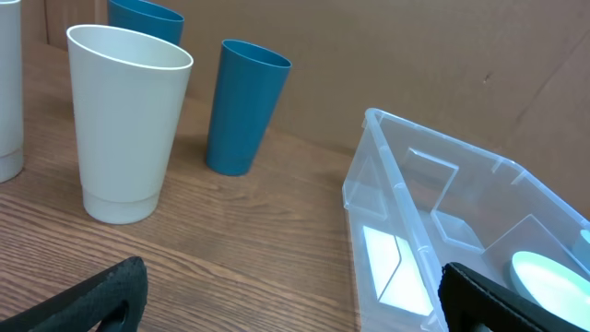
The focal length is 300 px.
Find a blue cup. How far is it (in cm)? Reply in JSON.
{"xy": [254, 68], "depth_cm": 33.7}
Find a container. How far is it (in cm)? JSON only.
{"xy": [447, 204], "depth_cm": 51.5}
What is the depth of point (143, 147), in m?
0.246
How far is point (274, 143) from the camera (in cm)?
55.5
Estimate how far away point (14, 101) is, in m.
0.261
